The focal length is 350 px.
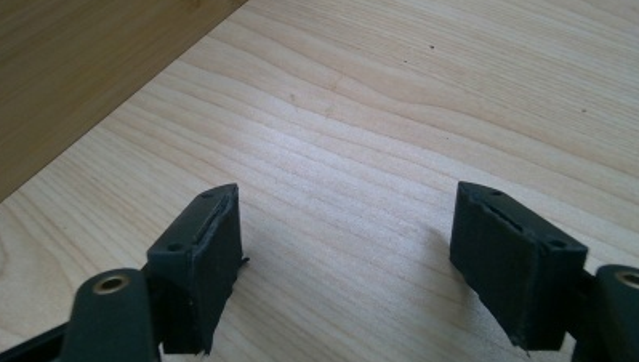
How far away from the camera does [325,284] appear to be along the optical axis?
0.10 m

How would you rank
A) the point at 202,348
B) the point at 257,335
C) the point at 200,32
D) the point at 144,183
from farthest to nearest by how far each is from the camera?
the point at 200,32 > the point at 144,183 > the point at 257,335 > the point at 202,348

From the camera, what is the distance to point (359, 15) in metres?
0.17

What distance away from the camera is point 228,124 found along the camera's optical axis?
0.433 feet

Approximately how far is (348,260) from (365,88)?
2.84 inches

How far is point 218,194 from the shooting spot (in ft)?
0.27

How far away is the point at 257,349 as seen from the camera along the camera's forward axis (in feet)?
0.30

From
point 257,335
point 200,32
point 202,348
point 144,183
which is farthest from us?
point 200,32

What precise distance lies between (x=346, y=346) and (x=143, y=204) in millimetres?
78

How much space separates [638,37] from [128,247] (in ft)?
0.74

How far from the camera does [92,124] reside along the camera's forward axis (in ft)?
0.43

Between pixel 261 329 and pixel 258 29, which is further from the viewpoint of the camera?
pixel 258 29

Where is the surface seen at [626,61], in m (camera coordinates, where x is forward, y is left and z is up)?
(0.150, -0.132, 0.051)

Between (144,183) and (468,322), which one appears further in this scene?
(144,183)

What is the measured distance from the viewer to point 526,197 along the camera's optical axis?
0.12 meters

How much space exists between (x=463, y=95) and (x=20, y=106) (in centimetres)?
15.5

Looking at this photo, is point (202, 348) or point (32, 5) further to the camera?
point (32, 5)

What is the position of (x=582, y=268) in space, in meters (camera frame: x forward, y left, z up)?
(0.061, -0.046, -0.015)

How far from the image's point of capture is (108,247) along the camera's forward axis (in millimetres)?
106

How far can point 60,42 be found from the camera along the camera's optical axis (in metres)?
0.11

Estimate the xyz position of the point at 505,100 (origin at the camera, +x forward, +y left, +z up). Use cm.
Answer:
(13.9, -7.4, 3.2)

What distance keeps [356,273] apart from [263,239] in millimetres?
30

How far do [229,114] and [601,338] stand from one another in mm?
123
